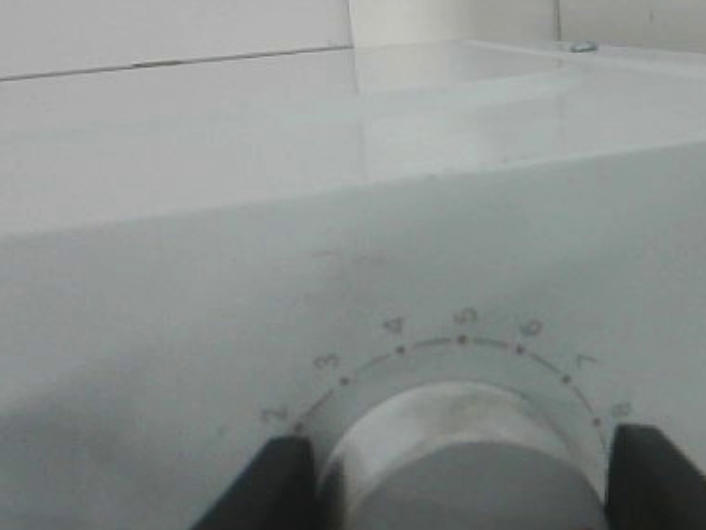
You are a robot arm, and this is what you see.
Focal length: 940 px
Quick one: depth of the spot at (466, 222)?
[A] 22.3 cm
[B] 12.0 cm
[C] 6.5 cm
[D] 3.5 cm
[B] 12.0 cm
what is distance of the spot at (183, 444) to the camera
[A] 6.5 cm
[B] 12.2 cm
[B] 12.2 cm
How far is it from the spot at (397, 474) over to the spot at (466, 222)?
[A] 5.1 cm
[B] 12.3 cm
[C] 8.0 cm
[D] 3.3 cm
[D] 3.3 cm
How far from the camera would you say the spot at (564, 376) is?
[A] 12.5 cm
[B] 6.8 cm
[A] 12.5 cm
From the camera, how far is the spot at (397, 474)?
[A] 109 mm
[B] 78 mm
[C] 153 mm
[A] 109 mm
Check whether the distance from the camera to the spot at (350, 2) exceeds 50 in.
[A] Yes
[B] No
[B] No
